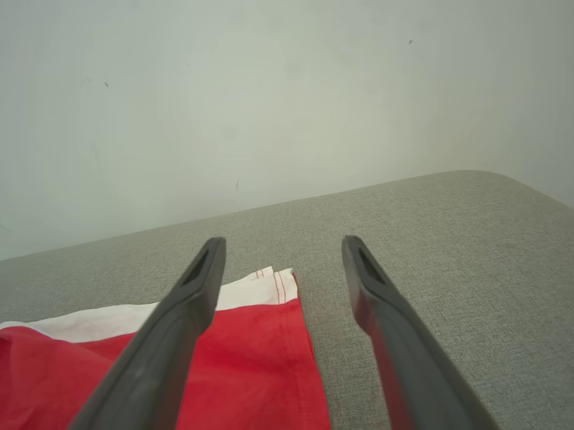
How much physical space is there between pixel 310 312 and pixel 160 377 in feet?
0.615

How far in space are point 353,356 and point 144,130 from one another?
1.771ft

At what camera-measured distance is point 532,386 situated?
158 mm

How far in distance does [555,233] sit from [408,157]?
33.5 cm

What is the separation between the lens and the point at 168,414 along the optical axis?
0.062 meters

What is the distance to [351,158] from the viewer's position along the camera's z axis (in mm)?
579

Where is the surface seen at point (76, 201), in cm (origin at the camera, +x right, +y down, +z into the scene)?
(-43.9, -2.8, 61.4)

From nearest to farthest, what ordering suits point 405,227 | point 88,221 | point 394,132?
point 405,227 < point 394,132 < point 88,221

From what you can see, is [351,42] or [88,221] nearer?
[351,42]

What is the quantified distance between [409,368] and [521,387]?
16.0 centimetres

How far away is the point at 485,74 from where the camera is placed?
51.2 cm

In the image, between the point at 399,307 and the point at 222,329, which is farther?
the point at 222,329

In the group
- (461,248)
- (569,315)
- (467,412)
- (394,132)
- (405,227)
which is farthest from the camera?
(394,132)

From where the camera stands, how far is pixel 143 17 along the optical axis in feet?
1.569

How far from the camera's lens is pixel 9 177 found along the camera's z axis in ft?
1.946

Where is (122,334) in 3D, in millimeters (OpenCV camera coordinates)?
(-134, 97, 239)

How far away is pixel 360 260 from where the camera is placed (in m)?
0.094

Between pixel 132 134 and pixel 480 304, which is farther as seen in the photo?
pixel 132 134

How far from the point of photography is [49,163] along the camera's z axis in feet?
1.906

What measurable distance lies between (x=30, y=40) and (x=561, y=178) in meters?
1.052

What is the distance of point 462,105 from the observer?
1.755 feet

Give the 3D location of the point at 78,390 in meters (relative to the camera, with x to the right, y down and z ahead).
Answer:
(-0.134, 0.113, 0.186)

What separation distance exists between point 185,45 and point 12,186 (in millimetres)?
472
